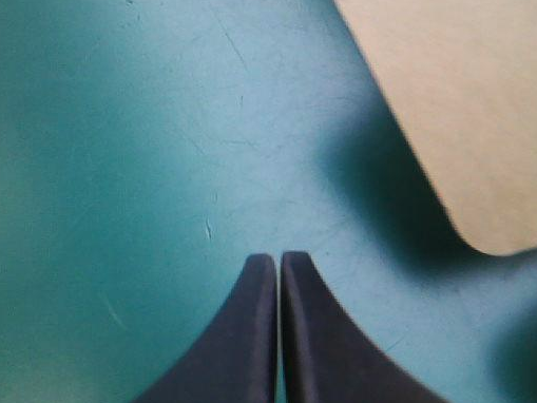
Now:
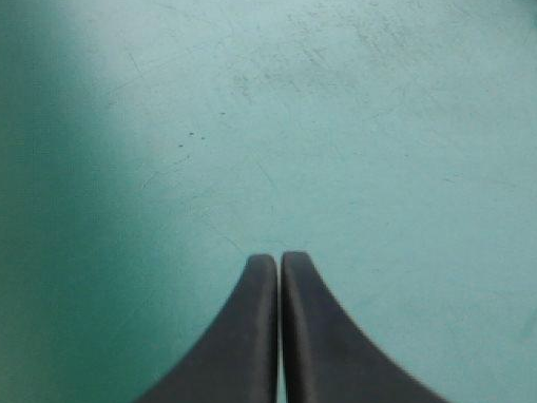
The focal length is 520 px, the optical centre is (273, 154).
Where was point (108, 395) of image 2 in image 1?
[52, 315]
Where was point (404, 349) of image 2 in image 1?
[379, 280]
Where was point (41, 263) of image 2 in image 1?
out of view
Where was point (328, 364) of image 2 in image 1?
on the gripper
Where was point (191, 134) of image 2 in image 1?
out of view
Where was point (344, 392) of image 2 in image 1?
on the gripper
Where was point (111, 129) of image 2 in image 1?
out of view
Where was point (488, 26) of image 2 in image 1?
out of view
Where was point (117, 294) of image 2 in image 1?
[57, 199]
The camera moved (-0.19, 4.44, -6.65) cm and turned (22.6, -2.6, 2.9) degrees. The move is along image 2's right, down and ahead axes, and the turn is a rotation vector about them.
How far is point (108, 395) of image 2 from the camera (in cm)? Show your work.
Same point in image 1: (52, 315)
Lens distortion: small
Corrected for the turn = (52, 315) rotated by (-22.6, 2.6, -2.9) degrees = (46, 595)
Parallax in y = 595 - 395 = 200 px
Pixels from centre = 595 - 154 = 441 px
Depth = (focal length × move down - pixels from centre × move ahead) / parallax = (520 × 4.44 - 441 × (-6.65)) / 200 = (2308.8 - (-2932.65)) / 200 = 5241.45 / 200 = 26.2 cm
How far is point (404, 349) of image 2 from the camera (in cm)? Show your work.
Same point in image 1: (379, 280)
Lens distortion: small
Corrected for the turn = (379, 280) rotated by (-22.6, 2.6, -2.9) degrees = (442, 530)
Parallax in y = 530 - 349 = 181 px
Pixels from centre = 530 - 154 = 376 px
Depth = (focal length × move down - pixels from centre × move ahead) / parallax = (520 × 4.44 - 376 × (-6.65)) / 181 = (2308.8 - (-2500.4)) / 181 = 4809.2 / 181 = 26.6 cm
